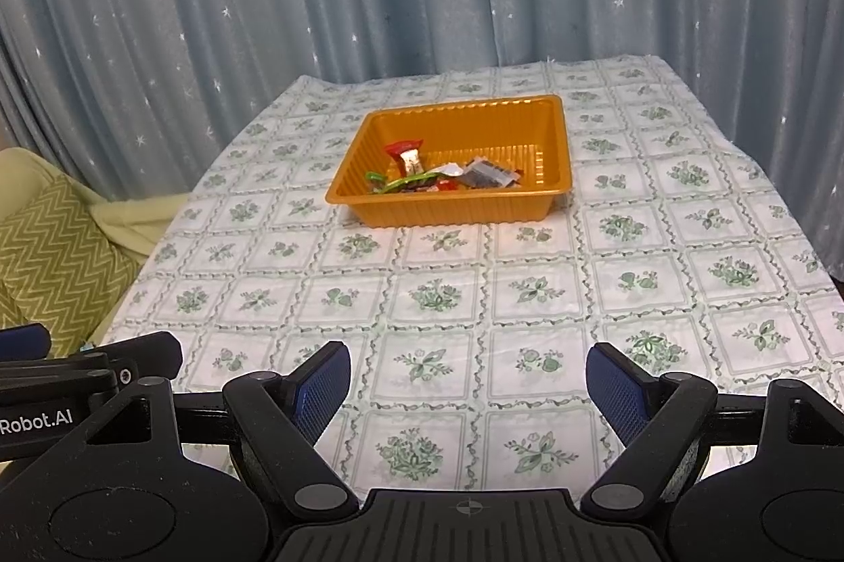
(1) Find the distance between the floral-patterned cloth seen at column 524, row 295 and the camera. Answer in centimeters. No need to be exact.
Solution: About 49cm
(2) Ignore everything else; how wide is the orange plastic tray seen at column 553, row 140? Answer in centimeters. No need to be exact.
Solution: About 28cm
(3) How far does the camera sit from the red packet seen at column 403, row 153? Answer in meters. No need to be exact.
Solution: About 0.65m
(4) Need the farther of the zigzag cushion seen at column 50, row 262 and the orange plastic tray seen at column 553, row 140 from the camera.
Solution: The zigzag cushion
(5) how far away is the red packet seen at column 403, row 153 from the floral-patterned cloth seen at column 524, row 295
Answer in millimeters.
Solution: About 270mm
